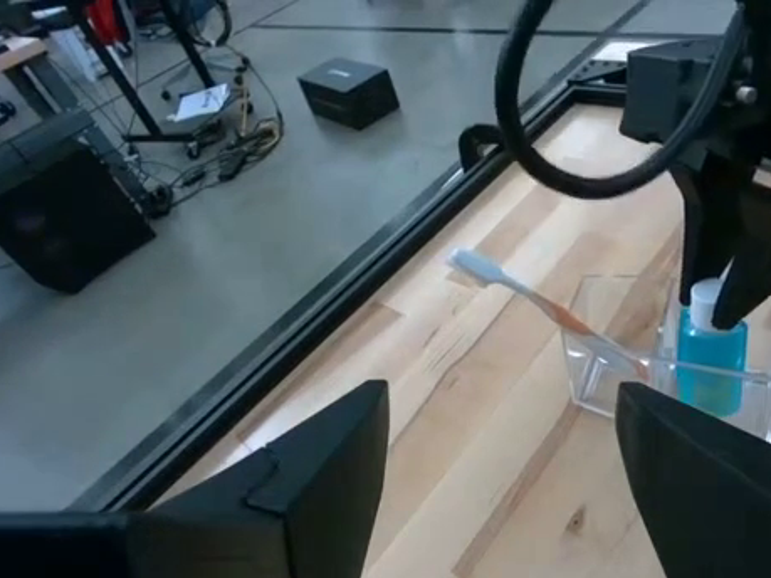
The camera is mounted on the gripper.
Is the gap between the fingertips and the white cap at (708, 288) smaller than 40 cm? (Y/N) Y
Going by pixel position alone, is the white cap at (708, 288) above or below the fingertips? above
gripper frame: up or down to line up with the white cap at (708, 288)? down
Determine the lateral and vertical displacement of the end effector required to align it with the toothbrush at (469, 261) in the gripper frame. left by 0.1 in; down by 0.9 in
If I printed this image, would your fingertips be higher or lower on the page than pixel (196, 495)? higher
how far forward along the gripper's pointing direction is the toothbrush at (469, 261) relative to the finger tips about 7.4 in
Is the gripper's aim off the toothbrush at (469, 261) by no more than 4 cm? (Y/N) Y
